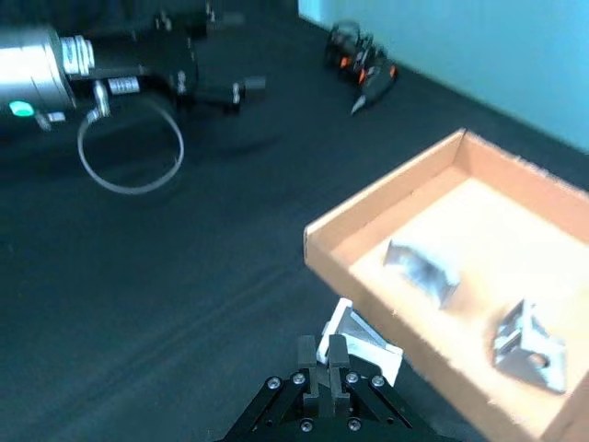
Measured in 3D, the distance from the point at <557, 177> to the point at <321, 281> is 27.5 cm.
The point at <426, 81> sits 49.1 cm from the camera.
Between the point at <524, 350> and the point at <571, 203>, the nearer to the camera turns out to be the point at <524, 350>.
